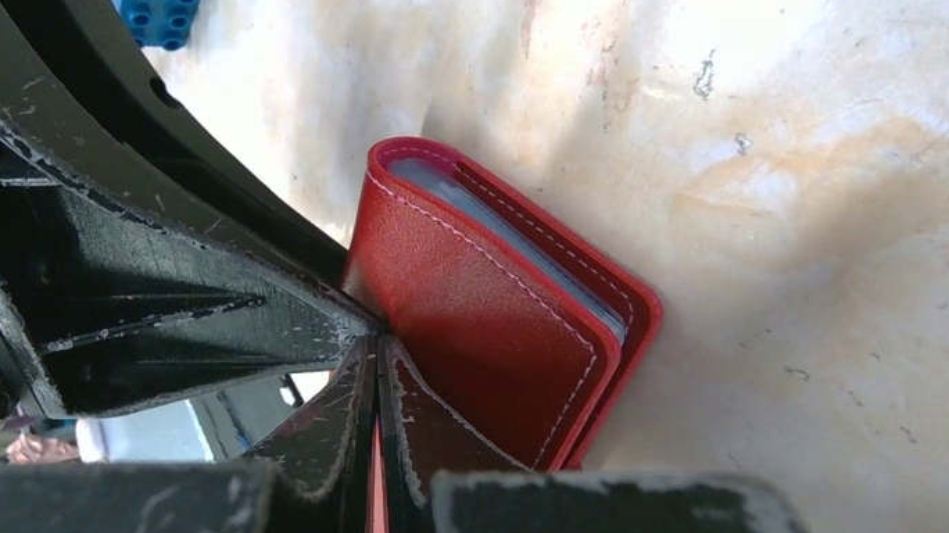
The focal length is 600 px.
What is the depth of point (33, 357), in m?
0.13
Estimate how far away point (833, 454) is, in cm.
8.5
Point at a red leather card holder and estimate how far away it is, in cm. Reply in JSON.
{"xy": [522, 318], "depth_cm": 11.2}
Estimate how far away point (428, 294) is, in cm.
13.1
